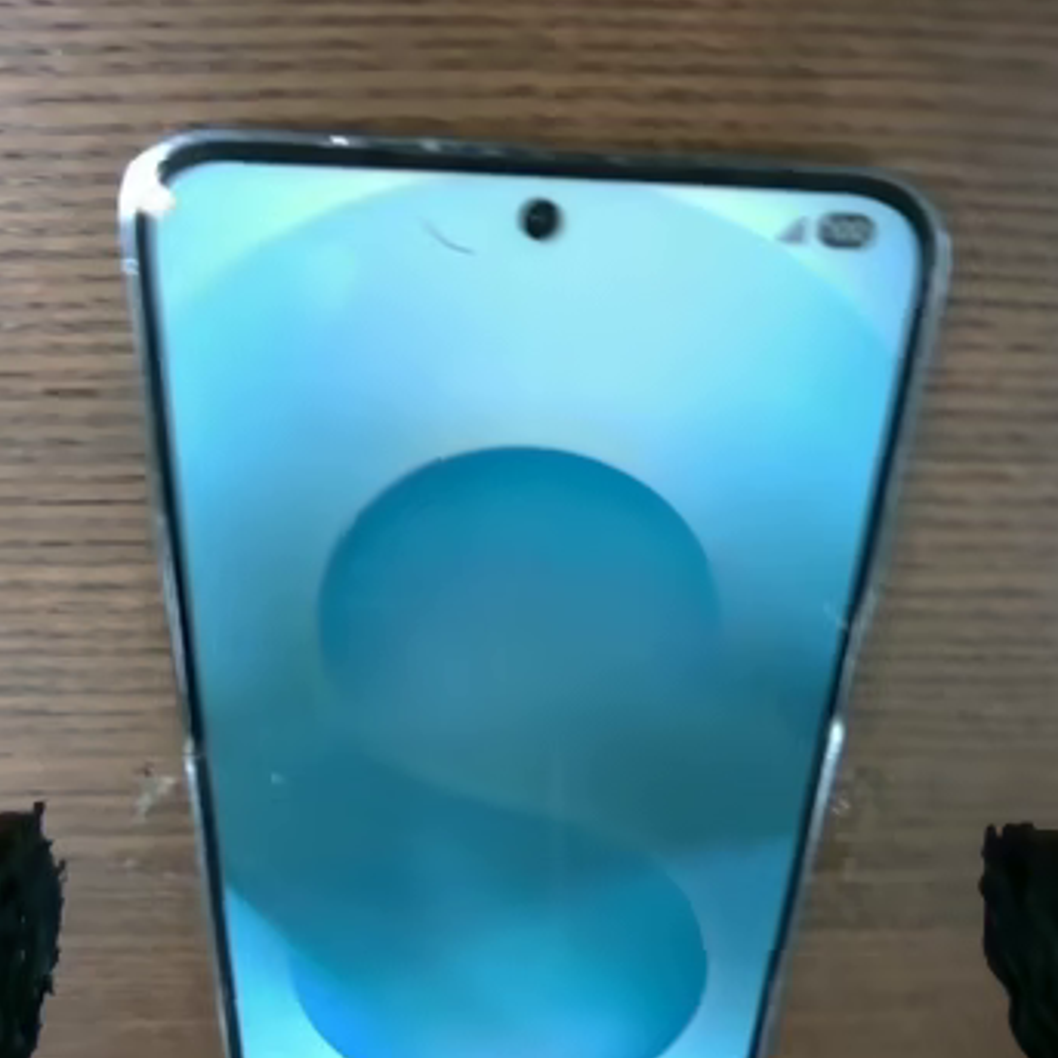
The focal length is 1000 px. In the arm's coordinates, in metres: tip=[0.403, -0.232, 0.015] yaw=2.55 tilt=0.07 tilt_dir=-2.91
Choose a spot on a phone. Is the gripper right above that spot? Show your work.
Phone: pixel (535, 368)
Where the gripper would land: (527, 770)
Error right in the picture ≈ 0.000 m
Error up in the picture ≈ 0.046 m
Picture right, in the arm's axes = (cos(yaw), sin(yaw)) = (cos(2.55), sin(2.55)) = (-0.830, 0.558)
Picture up, in the arm's axes = (-sin(yaw), cos(yaw)) = (-0.558, -0.830)
Move = error right × picture right + error up × picture up = 0.000 × (-0.830, 0.558) + 0.046 × (-0.558, -0.830) = (-0.026, -0.038) m
New position = tip + move = (0.403, -0.232) + (-0.026, -0.038) = (0.377, -0.270) m
Distance to move = √((-0.026)² + (-0.038)²) = 0.046 m
Lined up (within 0.02 m)? 0.046 ≥ 0.02, so no
